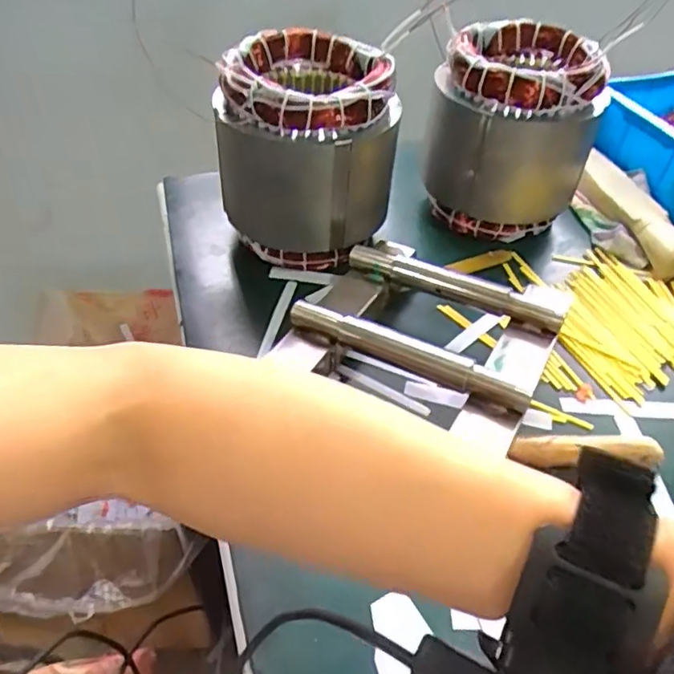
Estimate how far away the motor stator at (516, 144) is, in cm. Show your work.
Endpoints: (513, 19), (513, 241)
Actual size ≈ 22.0 cm
Size in the image = 241 - 19 = 222 px
Focal length ≈ 590 px
Depth = focal length · actual size / size in the image = 590 · 22.0 / 222 = 58.5 cm
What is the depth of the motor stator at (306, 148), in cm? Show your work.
Endpoints: (306, 28), (307, 270)
Actual size ≈ 22.3 cm
Size in the image = √((307 - 306)² + (270 - 28)²) = 242 px
Depth = focal length · actual size / size in the image = 590 · 22.3 / 242 = 54.4 cm
